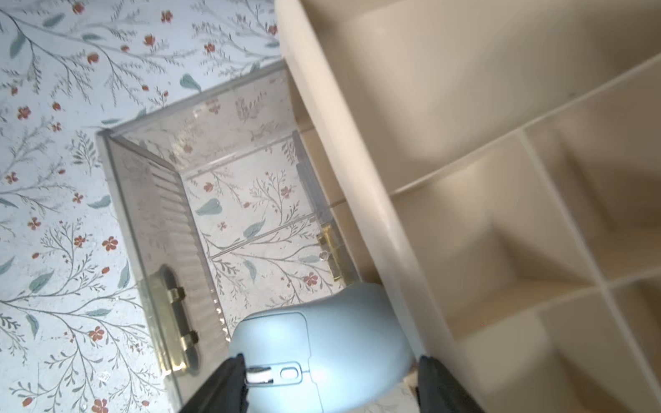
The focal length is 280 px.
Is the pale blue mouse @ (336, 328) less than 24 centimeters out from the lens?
yes
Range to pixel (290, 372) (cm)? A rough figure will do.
14
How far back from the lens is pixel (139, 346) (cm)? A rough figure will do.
32
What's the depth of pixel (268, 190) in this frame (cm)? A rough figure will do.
36
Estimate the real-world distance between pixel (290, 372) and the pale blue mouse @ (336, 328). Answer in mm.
30
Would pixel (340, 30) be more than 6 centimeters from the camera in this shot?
yes
